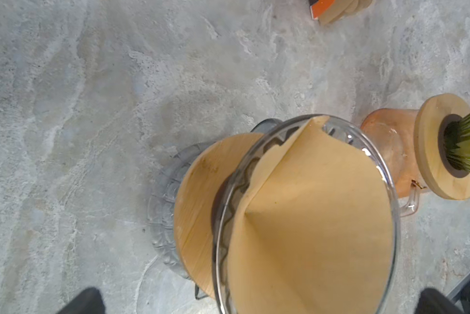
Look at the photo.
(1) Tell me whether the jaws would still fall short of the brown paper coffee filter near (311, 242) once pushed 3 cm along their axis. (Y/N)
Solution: Y
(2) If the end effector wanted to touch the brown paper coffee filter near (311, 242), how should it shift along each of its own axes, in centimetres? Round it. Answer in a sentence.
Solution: Go 3 cm to the right, 5 cm down and 7 cm forward.
